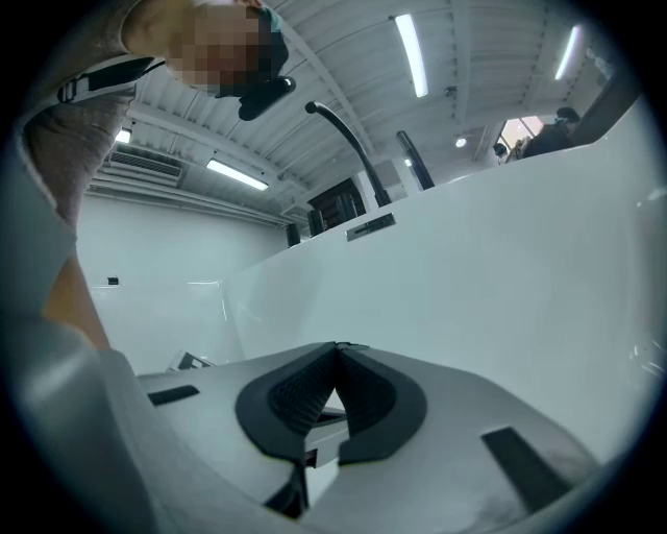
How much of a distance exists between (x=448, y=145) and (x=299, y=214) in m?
4.07

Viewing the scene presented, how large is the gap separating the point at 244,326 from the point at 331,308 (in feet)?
1.44

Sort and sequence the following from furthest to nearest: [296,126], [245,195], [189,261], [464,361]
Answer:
1. [245,195]
2. [189,261]
3. [296,126]
4. [464,361]

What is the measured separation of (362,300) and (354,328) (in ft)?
0.21

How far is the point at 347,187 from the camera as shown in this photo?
11.365 feet

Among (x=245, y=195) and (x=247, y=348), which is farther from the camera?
(x=245, y=195)

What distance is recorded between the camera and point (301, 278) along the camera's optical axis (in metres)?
0.41

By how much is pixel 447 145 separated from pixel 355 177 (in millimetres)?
2259

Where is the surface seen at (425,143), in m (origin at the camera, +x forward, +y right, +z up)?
(2.522, 1.860, 2.451)

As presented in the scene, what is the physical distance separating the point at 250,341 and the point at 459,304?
2.207ft

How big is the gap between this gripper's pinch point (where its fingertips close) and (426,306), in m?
0.23

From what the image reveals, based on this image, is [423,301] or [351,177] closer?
[423,301]

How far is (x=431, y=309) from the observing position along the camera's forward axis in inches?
10.03

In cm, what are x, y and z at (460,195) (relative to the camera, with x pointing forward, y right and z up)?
(23.0, 22.7, 12.2)

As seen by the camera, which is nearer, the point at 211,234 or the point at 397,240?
the point at 397,240

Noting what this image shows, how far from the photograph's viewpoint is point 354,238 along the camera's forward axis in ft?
1.09

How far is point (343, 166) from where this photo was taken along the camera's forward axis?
9.432ft

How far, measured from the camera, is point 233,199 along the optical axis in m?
3.04

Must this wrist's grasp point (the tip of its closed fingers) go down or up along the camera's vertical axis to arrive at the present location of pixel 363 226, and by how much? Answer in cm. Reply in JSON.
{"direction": "up", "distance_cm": 12.8}

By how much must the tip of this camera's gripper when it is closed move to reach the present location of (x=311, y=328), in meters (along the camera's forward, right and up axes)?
(0.283, -0.056, -0.118)

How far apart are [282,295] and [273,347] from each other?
0.20m

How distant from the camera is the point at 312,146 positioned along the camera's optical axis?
92.17 inches

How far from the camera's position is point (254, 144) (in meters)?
1.97

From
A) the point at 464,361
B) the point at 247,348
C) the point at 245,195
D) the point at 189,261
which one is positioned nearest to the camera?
the point at 464,361

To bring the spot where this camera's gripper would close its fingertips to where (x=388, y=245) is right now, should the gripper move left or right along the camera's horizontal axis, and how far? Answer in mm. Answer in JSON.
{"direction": "right", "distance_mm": 110}

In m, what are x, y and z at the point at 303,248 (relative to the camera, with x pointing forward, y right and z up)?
(0.404, -0.082, 0.036)

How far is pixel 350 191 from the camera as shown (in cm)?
354.9
